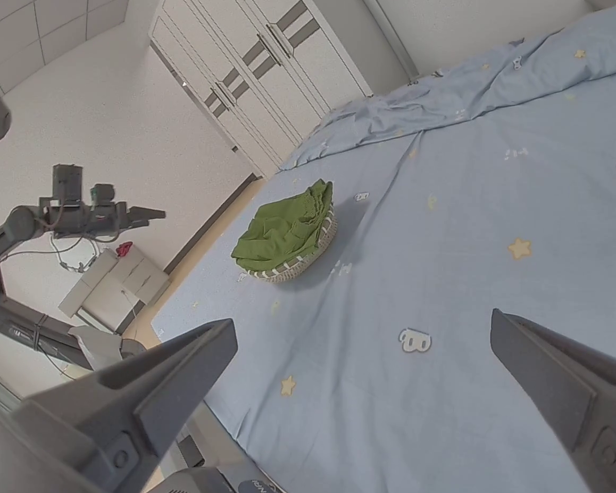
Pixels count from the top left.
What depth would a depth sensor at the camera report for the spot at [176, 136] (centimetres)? 335.1
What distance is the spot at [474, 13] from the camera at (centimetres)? 99.4
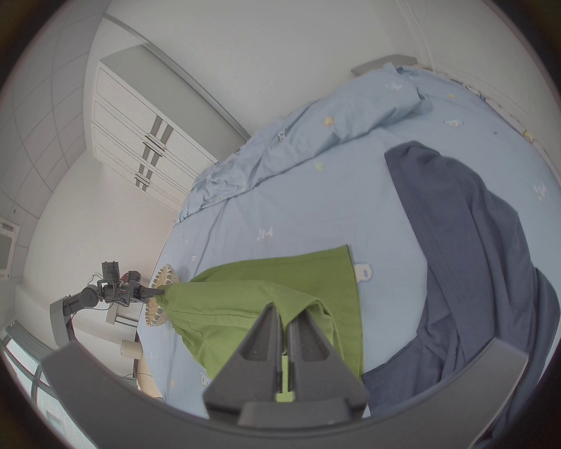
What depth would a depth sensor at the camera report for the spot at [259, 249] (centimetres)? 36.0
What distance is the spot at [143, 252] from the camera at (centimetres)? 218.4
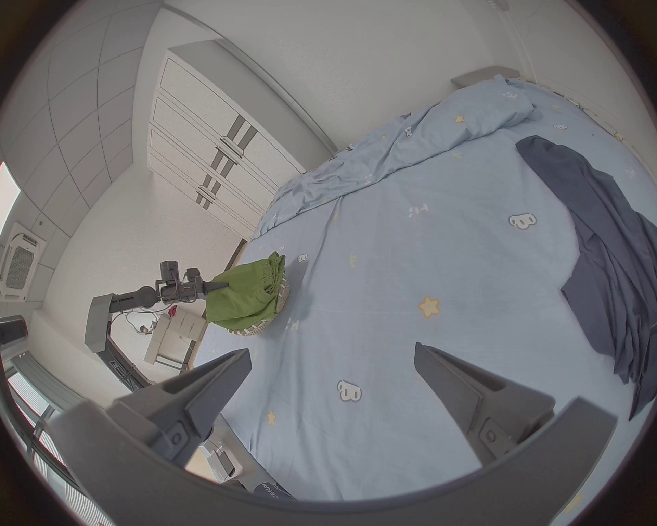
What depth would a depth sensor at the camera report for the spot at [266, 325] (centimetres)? 47.6
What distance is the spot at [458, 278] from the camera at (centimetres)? 25.6
